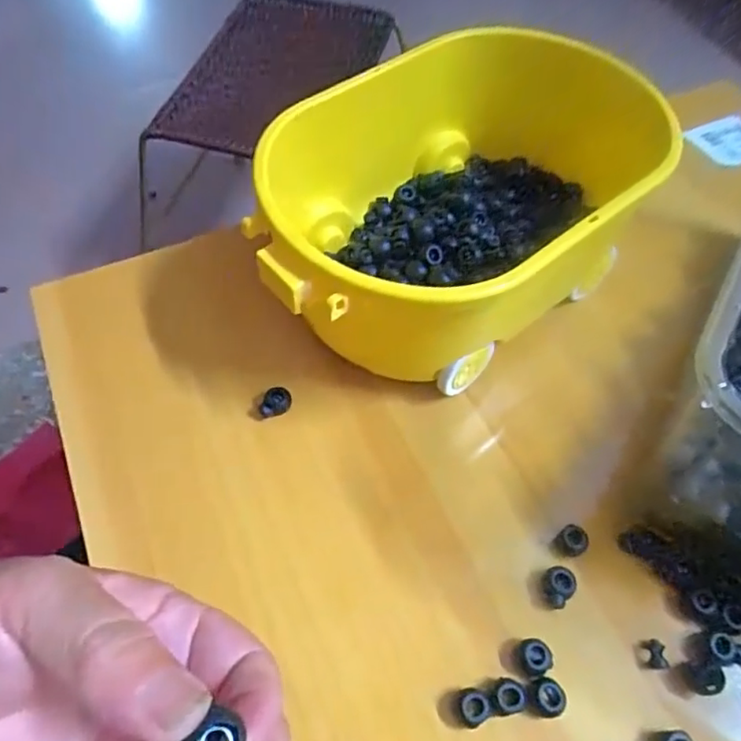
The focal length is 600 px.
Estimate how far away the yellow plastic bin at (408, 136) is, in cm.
36.2
